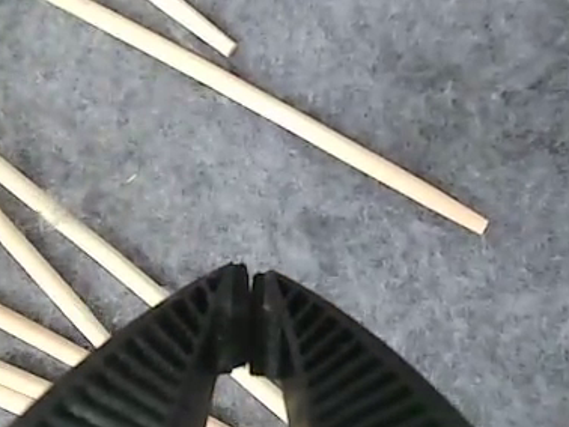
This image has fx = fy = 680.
Length of the straight line joining the spot at pixel column 356, row 345 and the spot at pixel column 170, row 379? I need it in cm. -> About 2.9cm, straight-line.
Is the gap between the camera and the spot at pixel column 170, row 379 smaller than 6cm? -> no
From where this photo was taken, how far away is the spot at pixel column 3, row 179? I need it in cm. -> Close to 19.0cm.
The spot at pixel column 437, row 403: less than 21cm from camera? -> yes
Work out how far the spot at pixel column 356, row 345 is from the camera's viewpoint. I need it in cm. -> I'd say 10.9cm.
Could you estimate how far the spot at pixel column 455, row 102 is from the camera? I need it in cm. -> 17.0cm.
Is the spot at pixel column 455, row 212 farther from the camera than the spot at pixel column 185, row 396? -> yes
